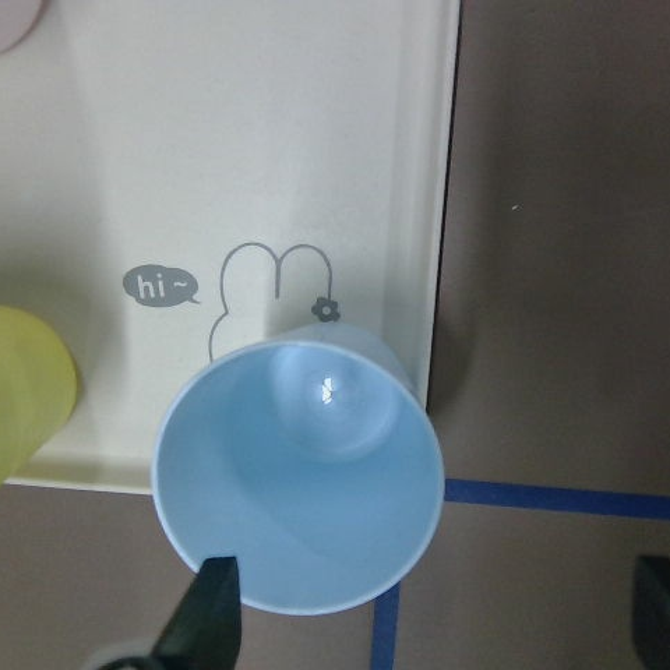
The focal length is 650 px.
**Question:** how long is the thing, the speech bubble seen at (155, 285)
Tell me briefly.
**Answer:** 28 millimetres, roughly.

**Question:** What is the depth value of the speech bubble seen at (155, 285)? Tell me briefly.
**Answer:** It's 244 millimetres away.

**Question:** How wide do my fingers need to spread to hold the speech bubble seen at (155, 285)? Tell me briefly.
**Answer:** It measures about 15 millimetres.

**Question:** What's the camera's distance to the light blue cup seen at (298, 461)? Tell me briefly.
**Answer:** The light blue cup seen at (298, 461) sits about 240 millimetres away.

